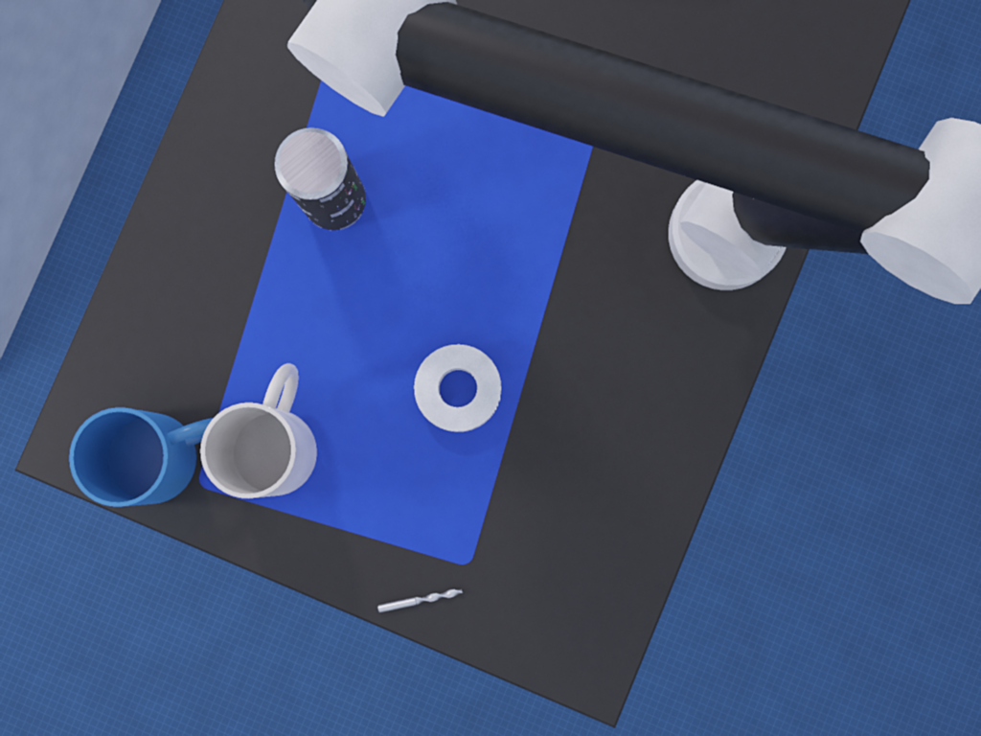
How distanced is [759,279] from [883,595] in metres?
0.829

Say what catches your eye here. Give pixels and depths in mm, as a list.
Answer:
- can (321, 178): 974 mm

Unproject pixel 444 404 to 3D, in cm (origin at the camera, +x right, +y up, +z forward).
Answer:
(-3.7, -3.0, 107.5)

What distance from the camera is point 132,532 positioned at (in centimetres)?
179.0

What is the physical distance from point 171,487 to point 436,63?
44.2 centimetres

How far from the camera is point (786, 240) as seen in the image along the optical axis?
90.3cm

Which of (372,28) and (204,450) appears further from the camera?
(204,450)

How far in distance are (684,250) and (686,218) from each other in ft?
0.302

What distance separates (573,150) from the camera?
1.109m

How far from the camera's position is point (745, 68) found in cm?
111.3

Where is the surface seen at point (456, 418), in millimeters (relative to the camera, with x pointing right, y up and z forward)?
(-27, -40, 1074)

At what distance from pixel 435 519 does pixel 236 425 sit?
0.177m

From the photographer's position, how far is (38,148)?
1.664 metres

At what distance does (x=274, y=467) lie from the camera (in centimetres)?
108.8

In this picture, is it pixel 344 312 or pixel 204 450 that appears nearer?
pixel 204 450

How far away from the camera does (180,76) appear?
1.838 m

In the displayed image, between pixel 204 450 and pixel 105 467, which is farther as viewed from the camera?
pixel 105 467

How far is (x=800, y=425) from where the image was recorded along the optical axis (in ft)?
5.857
